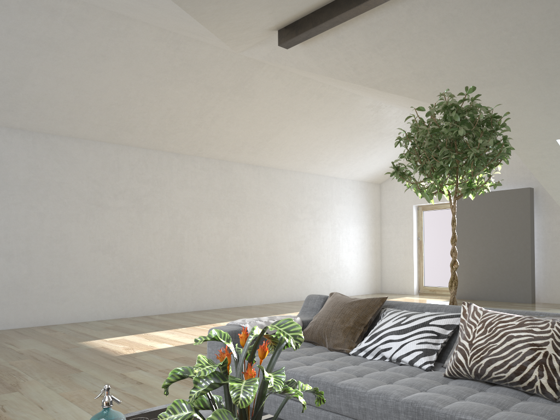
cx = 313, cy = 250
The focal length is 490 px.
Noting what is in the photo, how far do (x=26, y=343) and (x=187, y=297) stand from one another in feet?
10.5

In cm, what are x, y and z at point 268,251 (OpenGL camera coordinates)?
(-91, -3, -982)

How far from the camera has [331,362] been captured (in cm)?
252

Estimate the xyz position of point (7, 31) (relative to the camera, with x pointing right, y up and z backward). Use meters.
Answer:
(-3.31, 2.36, -5.25)

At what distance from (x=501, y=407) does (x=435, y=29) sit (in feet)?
14.9

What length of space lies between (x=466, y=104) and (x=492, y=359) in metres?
5.01

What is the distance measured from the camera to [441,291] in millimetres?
11318

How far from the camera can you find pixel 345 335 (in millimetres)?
2826

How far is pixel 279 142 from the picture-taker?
9.02 m

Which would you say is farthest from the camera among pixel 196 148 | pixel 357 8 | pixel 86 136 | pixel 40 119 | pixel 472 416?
pixel 196 148

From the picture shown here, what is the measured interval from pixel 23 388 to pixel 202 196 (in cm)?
552

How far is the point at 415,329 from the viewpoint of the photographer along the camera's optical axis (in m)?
2.51

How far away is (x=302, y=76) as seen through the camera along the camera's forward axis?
735cm

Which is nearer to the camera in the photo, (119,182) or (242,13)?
(242,13)

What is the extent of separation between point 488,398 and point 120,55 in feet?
19.4

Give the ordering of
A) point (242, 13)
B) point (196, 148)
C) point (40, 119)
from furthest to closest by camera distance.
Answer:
point (196, 148) > point (40, 119) > point (242, 13)

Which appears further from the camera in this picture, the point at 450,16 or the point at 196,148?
the point at 196,148

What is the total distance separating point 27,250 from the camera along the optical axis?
6819 millimetres

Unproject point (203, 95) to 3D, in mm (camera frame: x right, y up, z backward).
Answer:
(-1625, 2279, -7143)

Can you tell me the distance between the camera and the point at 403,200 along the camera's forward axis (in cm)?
1185

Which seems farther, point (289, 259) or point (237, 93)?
point (289, 259)

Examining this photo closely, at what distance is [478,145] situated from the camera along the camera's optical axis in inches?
110

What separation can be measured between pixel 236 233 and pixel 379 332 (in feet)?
22.8
